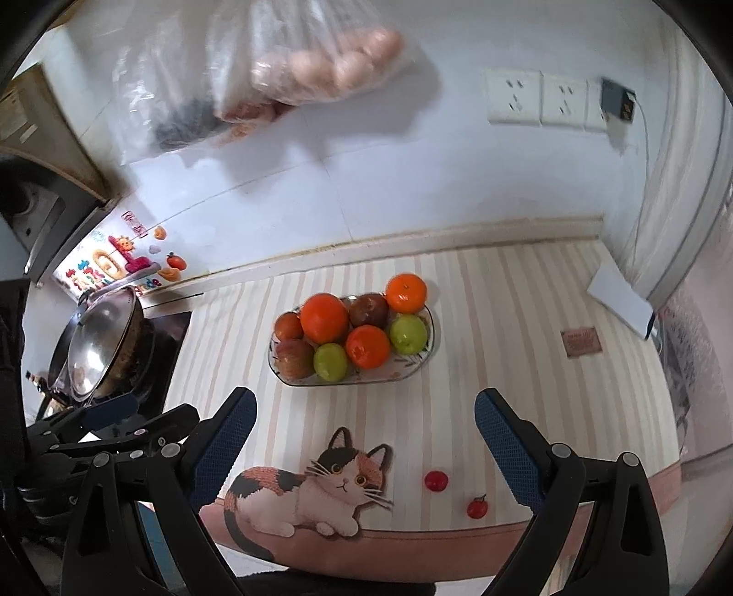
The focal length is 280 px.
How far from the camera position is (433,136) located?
353mm

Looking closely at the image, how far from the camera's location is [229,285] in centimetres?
63.9

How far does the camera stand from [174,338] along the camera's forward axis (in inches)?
23.34

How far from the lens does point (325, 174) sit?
16.46 inches

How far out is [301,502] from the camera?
33.3 cm

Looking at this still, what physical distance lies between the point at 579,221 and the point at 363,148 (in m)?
0.451

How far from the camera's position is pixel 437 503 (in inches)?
11.58

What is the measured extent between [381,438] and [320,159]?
0.424 m

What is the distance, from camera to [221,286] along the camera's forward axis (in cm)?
64.4

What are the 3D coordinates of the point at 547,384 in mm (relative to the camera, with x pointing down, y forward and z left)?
(106, 339, -267)

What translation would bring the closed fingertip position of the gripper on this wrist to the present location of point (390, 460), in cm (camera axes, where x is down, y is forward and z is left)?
(16.5, 21.5, -3.5)

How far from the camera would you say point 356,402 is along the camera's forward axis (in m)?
0.406

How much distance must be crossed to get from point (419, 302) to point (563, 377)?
0.252 meters

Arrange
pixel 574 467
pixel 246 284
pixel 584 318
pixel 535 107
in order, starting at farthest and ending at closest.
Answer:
pixel 246 284 → pixel 584 318 → pixel 535 107 → pixel 574 467

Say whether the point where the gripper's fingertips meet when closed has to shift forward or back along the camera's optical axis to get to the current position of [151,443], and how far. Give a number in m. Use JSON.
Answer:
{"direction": "back", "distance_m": 0.032}

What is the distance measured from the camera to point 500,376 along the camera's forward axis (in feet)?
1.212

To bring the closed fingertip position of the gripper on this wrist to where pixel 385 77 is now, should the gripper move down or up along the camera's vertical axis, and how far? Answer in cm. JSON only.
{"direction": "up", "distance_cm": 30.0}

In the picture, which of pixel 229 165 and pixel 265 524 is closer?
pixel 265 524

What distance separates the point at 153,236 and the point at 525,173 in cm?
77.6

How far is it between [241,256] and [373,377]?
399 mm

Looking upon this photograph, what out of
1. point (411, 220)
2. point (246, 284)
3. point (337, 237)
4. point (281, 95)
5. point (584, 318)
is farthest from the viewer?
point (246, 284)

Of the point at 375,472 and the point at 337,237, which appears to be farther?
the point at 337,237

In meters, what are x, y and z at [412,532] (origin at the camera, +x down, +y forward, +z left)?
(0.283, 0.278, -0.062)

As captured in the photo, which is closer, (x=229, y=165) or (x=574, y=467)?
(x=574, y=467)

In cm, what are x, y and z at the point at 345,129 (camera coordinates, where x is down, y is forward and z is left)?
(-26.4, 35.2, 2.7)

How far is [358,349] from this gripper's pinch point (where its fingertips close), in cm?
26.0

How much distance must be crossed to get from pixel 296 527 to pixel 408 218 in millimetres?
540
